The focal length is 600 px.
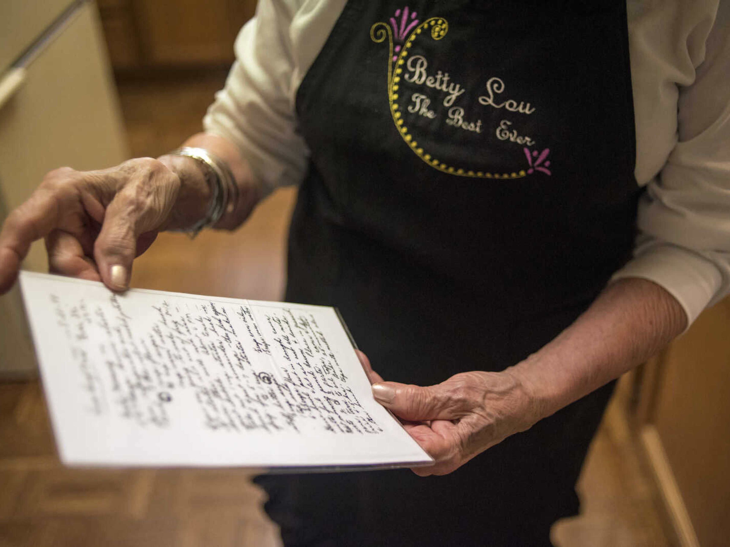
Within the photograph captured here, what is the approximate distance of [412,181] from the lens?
0.55 meters

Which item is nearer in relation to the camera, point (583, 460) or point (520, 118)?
point (520, 118)

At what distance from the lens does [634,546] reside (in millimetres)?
1131

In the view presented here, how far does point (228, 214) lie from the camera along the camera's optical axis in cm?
67

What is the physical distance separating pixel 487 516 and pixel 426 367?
0.61 feet

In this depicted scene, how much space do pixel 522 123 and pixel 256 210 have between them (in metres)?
1.61

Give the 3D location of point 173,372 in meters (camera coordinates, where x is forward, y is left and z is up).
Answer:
(0.39, 0.12, -0.06)

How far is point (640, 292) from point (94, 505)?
3.70 feet

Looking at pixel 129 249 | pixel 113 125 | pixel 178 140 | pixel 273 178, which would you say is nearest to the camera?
pixel 129 249

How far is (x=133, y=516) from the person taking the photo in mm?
1191

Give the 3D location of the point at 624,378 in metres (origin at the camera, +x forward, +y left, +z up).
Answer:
(1.37, -0.60, -0.24)

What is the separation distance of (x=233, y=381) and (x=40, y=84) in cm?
117

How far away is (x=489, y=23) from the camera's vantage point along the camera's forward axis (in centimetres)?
50

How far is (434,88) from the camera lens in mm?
521

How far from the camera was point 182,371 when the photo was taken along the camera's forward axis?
1.30 ft

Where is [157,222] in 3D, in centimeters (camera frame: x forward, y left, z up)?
(53, 18, 5)

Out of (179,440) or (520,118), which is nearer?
(179,440)

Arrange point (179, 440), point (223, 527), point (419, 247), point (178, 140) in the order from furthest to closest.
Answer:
point (178, 140) → point (223, 527) → point (419, 247) → point (179, 440)

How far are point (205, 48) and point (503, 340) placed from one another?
99.4 inches

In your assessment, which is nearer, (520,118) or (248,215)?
(520,118)

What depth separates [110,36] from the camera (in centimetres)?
266

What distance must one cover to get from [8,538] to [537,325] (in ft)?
3.64

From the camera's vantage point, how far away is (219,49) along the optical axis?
8.94 ft
